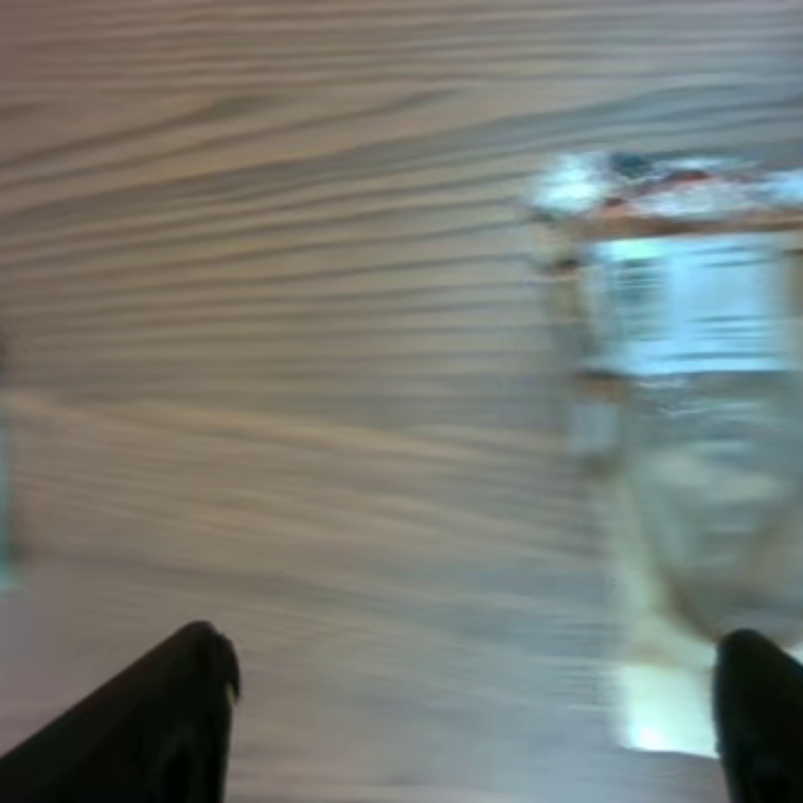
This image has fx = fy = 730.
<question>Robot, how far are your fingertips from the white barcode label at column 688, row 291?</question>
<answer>134 millimetres</answer>
